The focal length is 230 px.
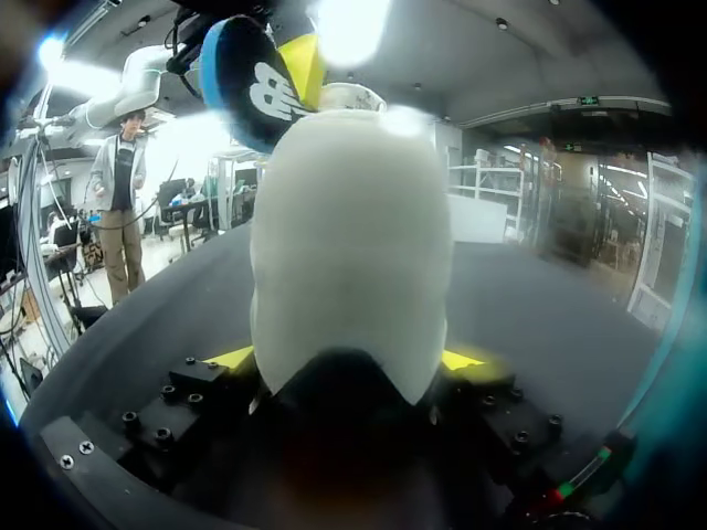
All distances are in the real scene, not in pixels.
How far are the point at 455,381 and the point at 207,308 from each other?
0.648 ft

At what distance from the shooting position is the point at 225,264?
28.8cm

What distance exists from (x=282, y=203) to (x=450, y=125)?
5919mm

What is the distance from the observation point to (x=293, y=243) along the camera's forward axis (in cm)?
6.4

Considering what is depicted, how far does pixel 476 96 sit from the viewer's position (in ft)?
9.82

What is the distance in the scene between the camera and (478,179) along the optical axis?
358.5 cm

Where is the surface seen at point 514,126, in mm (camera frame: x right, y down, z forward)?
(3302, -2770, 3025)

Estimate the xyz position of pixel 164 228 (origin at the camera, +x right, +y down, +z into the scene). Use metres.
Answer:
(-3.554, -0.782, 3.511)

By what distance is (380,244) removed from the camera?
64 millimetres

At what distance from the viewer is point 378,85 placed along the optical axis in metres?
3.67

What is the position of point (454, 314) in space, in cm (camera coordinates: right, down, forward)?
(9.5, 4.0, 18.6)

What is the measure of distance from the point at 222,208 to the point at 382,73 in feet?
12.13

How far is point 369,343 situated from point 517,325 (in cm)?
17.5

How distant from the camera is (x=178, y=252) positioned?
9.426 ft

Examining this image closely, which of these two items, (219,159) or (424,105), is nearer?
(219,159)

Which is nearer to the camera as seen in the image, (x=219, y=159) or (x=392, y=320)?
(x=392, y=320)

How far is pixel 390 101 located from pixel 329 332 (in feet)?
17.12

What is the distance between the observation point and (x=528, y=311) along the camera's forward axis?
181 millimetres

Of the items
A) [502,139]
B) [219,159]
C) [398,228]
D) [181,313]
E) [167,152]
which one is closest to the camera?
[398,228]

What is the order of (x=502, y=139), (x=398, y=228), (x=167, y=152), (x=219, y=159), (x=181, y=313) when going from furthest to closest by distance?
(x=502, y=139)
(x=167, y=152)
(x=219, y=159)
(x=181, y=313)
(x=398, y=228)

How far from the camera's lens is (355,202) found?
0.06 m

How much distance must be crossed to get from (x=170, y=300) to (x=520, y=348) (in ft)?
1.04

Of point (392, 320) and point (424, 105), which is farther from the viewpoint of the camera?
point (424, 105)
